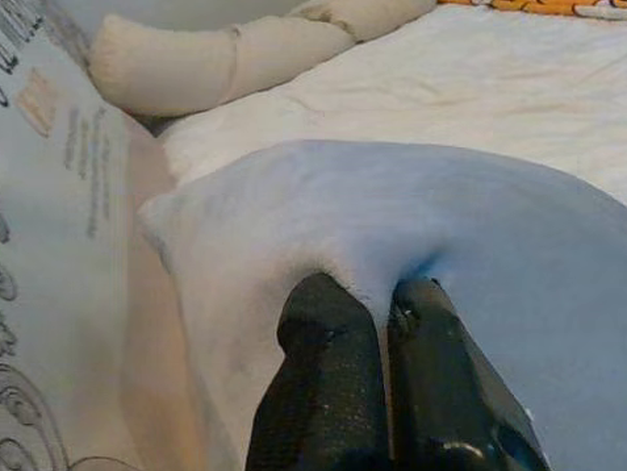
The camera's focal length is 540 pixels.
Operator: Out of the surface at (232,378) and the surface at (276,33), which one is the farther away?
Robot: The surface at (276,33).
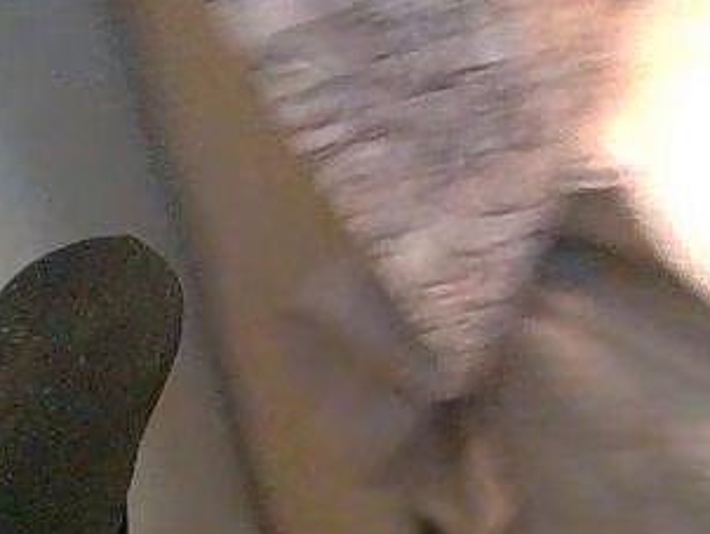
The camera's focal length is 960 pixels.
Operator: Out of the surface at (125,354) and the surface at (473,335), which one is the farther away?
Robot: The surface at (473,335).
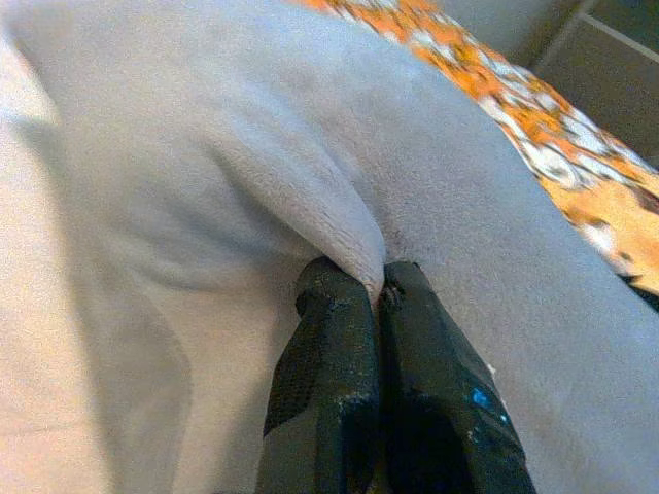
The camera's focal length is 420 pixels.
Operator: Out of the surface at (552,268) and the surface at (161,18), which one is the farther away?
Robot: The surface at (161,18).
